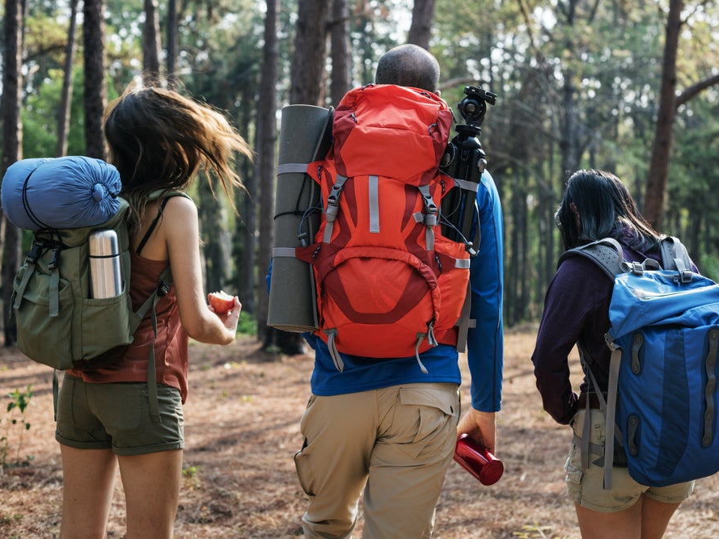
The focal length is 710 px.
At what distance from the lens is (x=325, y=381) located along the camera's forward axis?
2.27 m

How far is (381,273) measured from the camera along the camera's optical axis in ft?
6.67

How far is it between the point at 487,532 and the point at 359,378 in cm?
260

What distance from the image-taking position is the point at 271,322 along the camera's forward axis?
2.20m

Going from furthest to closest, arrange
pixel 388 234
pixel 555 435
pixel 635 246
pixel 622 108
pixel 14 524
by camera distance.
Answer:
1. pixel 622 108
2. pixel 555 435
3. pixel 14 524
4. pixel 635 246
5. pixel 388 234

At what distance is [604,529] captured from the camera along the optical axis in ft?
7.86

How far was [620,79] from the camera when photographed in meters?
28.4

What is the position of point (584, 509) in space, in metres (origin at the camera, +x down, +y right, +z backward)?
(0.82, 0.77, -2.42)

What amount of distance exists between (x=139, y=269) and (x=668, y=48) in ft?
27.9

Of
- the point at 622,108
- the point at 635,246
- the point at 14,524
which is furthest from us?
the point at 622,108

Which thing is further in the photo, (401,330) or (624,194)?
(624,194)

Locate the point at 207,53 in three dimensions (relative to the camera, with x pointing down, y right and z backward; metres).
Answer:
(-8.81, -6.20, -29.23)

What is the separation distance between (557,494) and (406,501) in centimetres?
332

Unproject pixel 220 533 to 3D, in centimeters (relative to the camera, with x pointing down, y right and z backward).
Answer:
(155, -81, -419)

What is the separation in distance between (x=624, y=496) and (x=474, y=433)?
1.74ft

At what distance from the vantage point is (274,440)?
6746 mm

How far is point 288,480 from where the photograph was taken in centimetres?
541

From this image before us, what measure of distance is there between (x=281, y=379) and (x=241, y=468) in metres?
4.44

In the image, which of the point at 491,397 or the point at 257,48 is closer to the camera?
the point at 491,397

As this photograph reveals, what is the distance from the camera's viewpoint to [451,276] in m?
2.15

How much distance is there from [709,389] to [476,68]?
2594 centimetres

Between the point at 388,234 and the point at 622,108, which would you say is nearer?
the point at 388,234

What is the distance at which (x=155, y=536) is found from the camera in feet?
7.26
